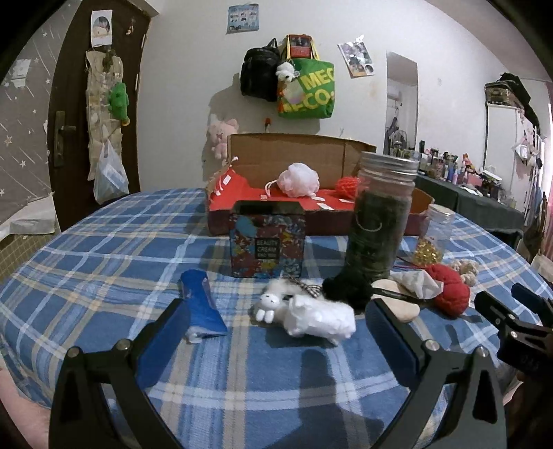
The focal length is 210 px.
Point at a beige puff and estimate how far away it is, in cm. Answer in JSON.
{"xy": [401, 304], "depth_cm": 15.4}
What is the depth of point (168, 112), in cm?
109.6
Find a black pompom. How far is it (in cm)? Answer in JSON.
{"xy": [346, 288], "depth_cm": 15.9}
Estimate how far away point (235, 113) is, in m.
1.140
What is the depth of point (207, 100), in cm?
108.5
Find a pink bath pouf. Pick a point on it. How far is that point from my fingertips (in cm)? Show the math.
Where the fingertips would meet: at (276, 294), depth ≈ 13.1 cm
Pink bath pouf: at (298, 179), depth ≈ 42.1 cm
Forward = object depth - fingertip depth = 42.1 - 13.1 = 29.0 cm
Right of the fingertips ≈ 4.6 cm
Down from the fingertips ≈ -15.8 cm
Total distance = √(forward² + right² + down²) = √(29.0² + 4.6² + (-15.8)²) = 33.3 cm
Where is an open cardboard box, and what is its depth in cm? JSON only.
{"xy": [328, 216], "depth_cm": 27.1}
